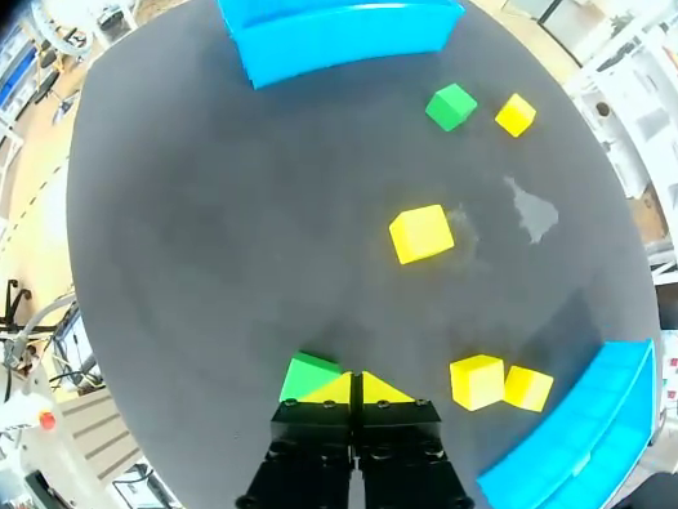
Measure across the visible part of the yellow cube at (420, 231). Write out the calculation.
Real size ≈ 3.1 cm
Edge pixels: (414, 209), (428, 256)
Apparent size = √((428 - 414)² + (256 - 209)²) = 49 px
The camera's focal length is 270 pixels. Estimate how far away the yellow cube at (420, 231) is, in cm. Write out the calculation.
Depth = focal length · real size / apparent size = 270 · 3.1 / 49 = 17.1 cm
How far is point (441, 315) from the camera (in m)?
0.19
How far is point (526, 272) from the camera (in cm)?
20.4
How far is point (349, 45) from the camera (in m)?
0.18
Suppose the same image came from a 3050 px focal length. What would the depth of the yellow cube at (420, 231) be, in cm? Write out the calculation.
Depth = focal length · real size / apparent size = 3050 · 3.1 / 49 = 193.0 cm
